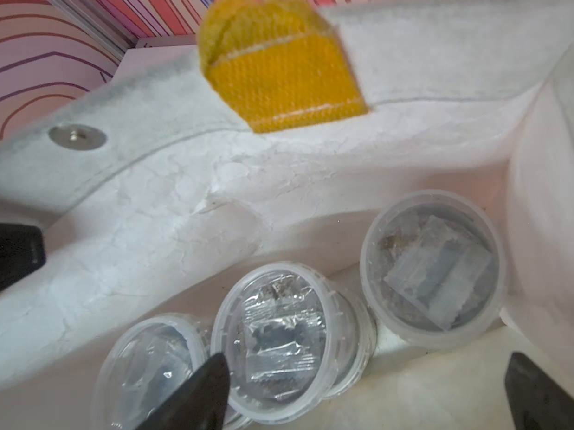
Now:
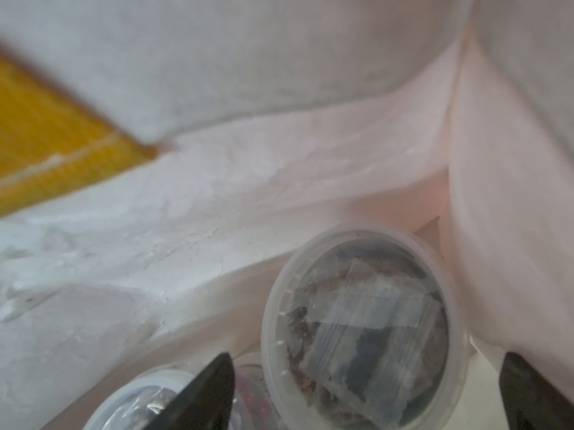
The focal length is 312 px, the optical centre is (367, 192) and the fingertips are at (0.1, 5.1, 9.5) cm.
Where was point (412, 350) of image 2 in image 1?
[466, 282]
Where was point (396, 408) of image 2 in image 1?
[449, 317]
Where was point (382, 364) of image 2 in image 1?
[443, 288]
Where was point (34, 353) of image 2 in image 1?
[201, 238]
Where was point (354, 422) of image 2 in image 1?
[417, 321]
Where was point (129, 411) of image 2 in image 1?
[278, 279]
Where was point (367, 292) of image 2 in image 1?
[438, 239]
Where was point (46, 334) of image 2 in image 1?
[210, 228]
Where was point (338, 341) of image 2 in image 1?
[414, 267]
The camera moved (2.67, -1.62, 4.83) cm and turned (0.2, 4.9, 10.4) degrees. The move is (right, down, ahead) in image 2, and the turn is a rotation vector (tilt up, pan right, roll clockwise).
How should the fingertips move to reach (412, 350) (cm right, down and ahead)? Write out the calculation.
In image 1: (466, 282)
Lens distortion: small
With the camera's turn undone = (466, 282) rotated by (-0.2, -4.9, -10.4) degrees = (452, 264)
Parallax in y = 264 - 350 = -86 px
Pixels from centre = 264 - 192 = 72 px
Depth = (focal length · move down - pixels from centre · move ahead) / parallax = (312 · (-1.62) - 72 · 4.83) / (-86) = (-505.44 - 347.76) / (-86) = -853.2 / (-86) = 9.9 cm
Right of the camera ≈ 1.4 cm
Down from the camera ≈ 4.7 cm
Offset = (right, down, depth) - fingertips = (1.4, 4.7, 9.9) - (0.1, 5.1, 9.5) = (1.3, -0.4, 0.4) cm
Between the fingers? maybe
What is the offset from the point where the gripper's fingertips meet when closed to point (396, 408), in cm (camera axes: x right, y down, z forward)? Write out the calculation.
In image 1: (449, 317)
Lens distortion: small
With the camera's turn undone = (449, 317) rotated by (-0.2, -4.9, -10.4) degrees = (442, 301)
Parallax in y = 301 - 408 = -107 px
Pixels from centre = 301 - 192 = 109 px
Depth = (focal length · move down - pixels from centre · move ahead) / parallax = (312 · (-1.62) - 109 · 4.83) / (-107) = (-505.44 - 526.47) / (-107) = -1031.91 / (-107) = 9.6 cm
Right of the camera ≈ 0.9 cm
Down from the camera ≈ 6.2 cm
Offset = (right, down, depth) - fingertips = (0.9, 6.2, 9.6) - (0.1, 5.1, 9.5) = (0.8, 1.1, 0.1) cm
Between the fingers? maybe
